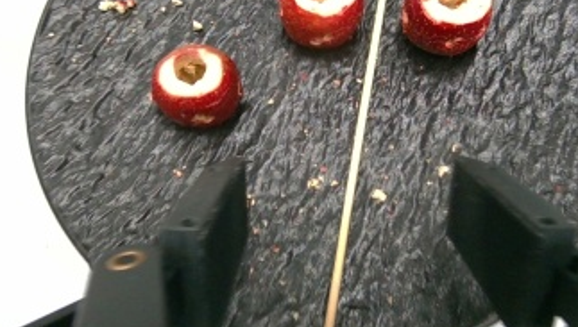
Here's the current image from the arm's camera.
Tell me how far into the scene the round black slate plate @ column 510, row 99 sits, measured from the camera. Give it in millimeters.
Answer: 133 millimetres.
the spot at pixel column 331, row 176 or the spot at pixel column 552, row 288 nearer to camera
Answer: The spot at pixel column 552, row 288.
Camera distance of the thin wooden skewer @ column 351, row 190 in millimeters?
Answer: 131 millimetres.
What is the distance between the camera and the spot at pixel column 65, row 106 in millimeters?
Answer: 138 millimetres.
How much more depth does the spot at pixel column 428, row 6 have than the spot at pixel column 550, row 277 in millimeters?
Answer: 64 millimetres.
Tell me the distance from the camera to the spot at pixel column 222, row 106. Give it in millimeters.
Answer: 132 millimetres.
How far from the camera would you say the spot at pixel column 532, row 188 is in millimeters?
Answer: 119 millimetres.
